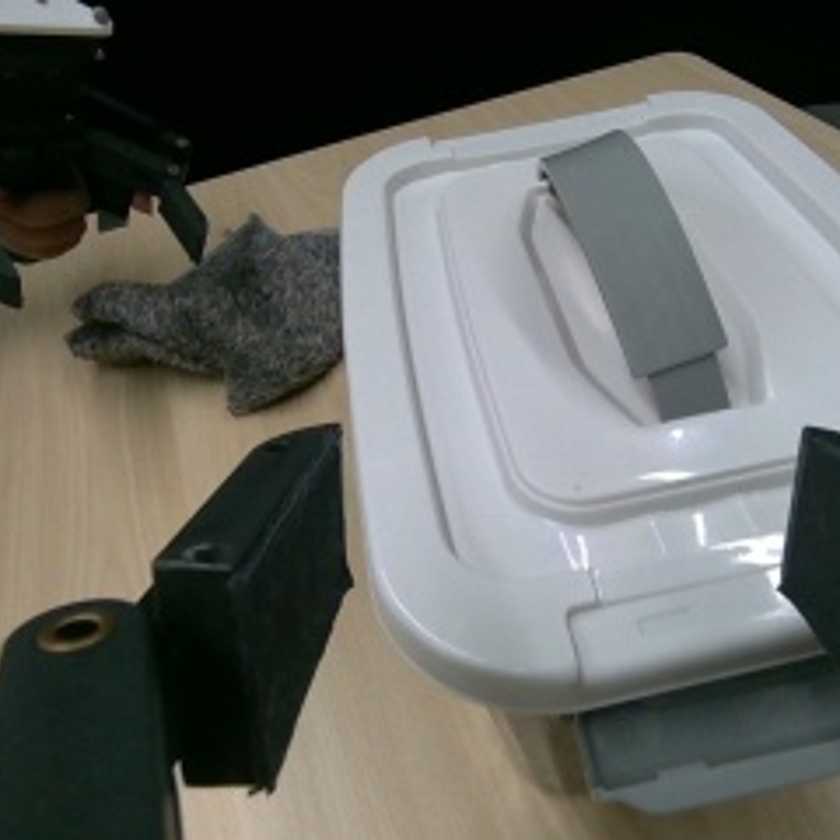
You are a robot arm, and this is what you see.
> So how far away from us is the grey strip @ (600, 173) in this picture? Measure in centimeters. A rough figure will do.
20cm.
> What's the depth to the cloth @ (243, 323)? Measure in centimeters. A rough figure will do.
40cm.
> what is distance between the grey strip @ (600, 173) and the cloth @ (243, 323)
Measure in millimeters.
256mm.
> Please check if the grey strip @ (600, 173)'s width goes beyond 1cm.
Yes.
